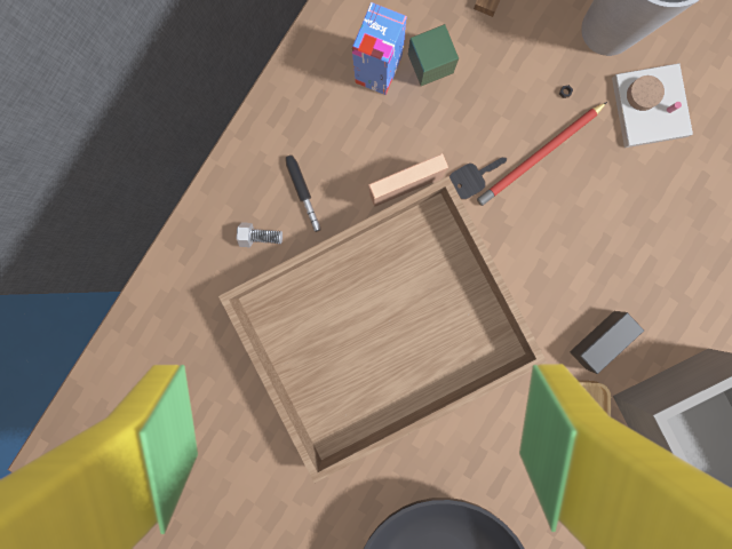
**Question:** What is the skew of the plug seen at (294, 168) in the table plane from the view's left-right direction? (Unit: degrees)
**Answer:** 68°

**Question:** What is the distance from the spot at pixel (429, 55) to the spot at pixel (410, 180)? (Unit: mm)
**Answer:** 109 mm

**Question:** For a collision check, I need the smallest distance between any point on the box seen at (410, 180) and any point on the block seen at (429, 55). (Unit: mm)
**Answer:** 73 mm

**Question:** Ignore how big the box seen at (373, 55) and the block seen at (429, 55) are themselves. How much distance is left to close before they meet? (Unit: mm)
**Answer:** 5 mm

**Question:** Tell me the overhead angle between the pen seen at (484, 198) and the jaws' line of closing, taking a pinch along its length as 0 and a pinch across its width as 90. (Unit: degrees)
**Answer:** 38°

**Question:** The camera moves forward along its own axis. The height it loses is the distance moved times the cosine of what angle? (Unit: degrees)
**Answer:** 2°

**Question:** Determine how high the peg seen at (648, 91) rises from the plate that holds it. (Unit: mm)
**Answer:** 9 mm

